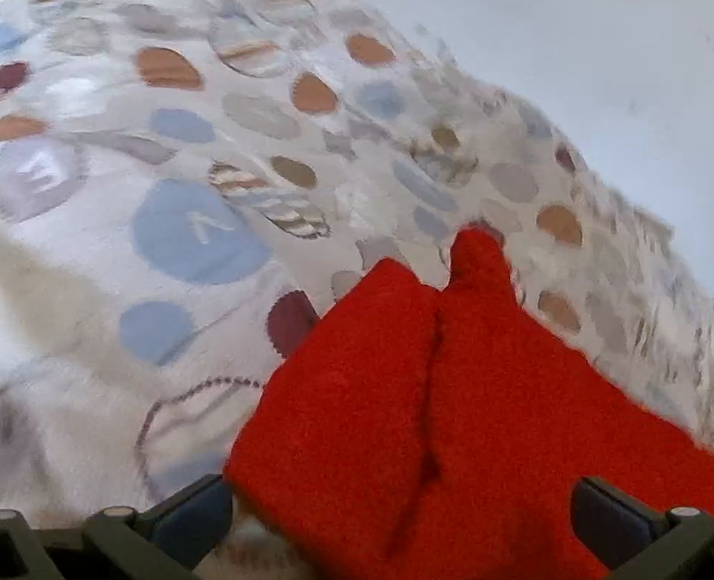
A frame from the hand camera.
Quick one: depth of the patterned bedspread @ x=123, y=228 (inches)? Answer: 9.3
How far away does the surface at x=626, y=41 sit from the point where this was shot (inches)? Answer: 48.4
Which lies at a shorter distance from the camera: the surface at x=59, y=577 or the surface at x=712, y=26? Answer: surface at x=59, y=577
In terms of distance from the camera, by what margin does the surface at x=405, y=162 exceed the surface at x=240, y=138 (inches)? Answer: 4.7
Q: distance between the surface at x=405, y=162 and the patterned bedspread @ x=123, y=228 (inches)? Answer: 12.5
From where this photo was taken, how far away is the surface at x=175, y=168 (inches)? Answer: 11.5
In this image, is the surface at x=307, y=241 over 6.8 inches away from the camera? Answer: Yes.
